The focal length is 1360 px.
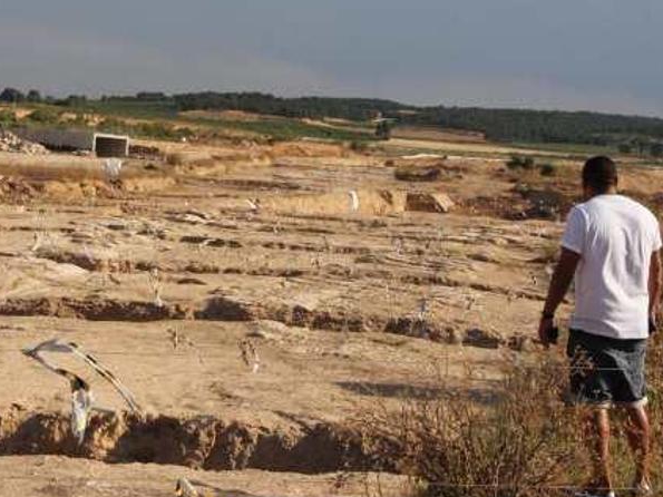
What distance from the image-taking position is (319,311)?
1124 centimetres

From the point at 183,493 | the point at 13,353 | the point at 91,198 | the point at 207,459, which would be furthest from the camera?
the point at 91,198

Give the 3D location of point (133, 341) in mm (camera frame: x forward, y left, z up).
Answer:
(9843, 1436, -674)

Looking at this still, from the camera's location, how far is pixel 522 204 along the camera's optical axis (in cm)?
3500

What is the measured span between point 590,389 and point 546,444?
1.47 ft

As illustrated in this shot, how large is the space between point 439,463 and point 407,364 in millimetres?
3821

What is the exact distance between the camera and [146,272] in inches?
532

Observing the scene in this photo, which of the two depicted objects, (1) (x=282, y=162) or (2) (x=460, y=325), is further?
(1) (x=282, y=162)

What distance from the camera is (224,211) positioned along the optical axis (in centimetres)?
2318

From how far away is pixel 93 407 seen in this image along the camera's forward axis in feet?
24.8

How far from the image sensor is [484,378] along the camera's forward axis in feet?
28.6

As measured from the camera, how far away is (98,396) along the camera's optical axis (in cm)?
787

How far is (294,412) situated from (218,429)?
49 cm

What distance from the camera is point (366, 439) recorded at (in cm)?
704

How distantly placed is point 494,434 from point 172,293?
6665mm

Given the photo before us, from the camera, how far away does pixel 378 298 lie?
40.7ft

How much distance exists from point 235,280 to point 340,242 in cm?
514

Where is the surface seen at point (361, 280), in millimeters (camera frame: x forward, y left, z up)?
(13652, -301, -318)

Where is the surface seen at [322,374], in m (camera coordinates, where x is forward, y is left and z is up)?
(8.87, 0.06, -0.82)

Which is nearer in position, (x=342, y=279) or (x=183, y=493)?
(x=183, y=493)

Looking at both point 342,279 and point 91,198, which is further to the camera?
point 91,198

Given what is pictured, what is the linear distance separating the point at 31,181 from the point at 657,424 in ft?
66.5

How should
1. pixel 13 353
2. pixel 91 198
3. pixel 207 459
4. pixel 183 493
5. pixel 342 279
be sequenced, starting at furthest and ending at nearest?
1. pixel 91 198
2. pixel 342 279
3. pixel 13 353
4. pixel 207 459
5. pixel 183 493
